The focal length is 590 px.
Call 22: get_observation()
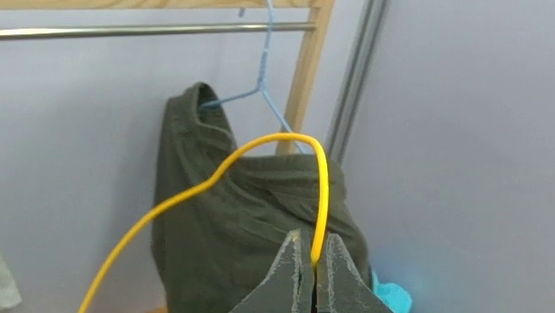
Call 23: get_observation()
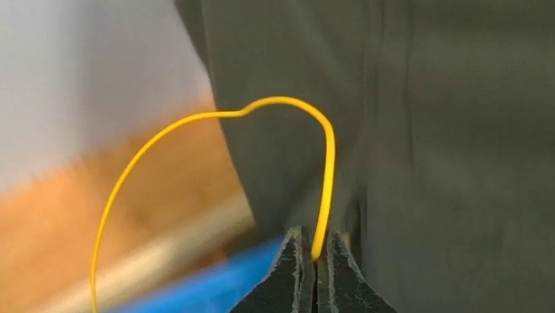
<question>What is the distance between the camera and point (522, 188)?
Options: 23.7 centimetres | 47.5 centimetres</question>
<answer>23.7 centimetres</answer>
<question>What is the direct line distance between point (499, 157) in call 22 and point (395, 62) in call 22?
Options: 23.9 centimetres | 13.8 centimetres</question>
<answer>23.9 centimetres</answer>
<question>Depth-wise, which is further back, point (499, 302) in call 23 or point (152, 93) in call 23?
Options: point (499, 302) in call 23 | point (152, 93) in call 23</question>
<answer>point (152, 93) in call 23</answer>
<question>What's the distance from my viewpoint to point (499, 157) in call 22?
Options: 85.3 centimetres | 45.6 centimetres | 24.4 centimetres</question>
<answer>85.3 centimetres</answer>
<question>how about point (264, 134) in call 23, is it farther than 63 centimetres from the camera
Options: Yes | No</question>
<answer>No</answer>
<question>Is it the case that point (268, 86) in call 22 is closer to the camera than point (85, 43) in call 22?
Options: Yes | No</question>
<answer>No</answer>
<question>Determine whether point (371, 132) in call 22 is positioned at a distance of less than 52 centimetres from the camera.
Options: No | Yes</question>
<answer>No</answer>
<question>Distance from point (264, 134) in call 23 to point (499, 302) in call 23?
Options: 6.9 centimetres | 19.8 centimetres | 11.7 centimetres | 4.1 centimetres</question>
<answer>19.8 centimetres</answer>
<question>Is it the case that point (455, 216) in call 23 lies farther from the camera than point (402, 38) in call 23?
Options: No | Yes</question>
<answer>Yes</answer>
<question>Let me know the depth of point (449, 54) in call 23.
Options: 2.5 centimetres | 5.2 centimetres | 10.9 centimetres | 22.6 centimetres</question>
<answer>22.6 centimetres</answer>
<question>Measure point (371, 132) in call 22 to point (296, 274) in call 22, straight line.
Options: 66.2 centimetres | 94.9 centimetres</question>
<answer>94.9 centimetres</answer>
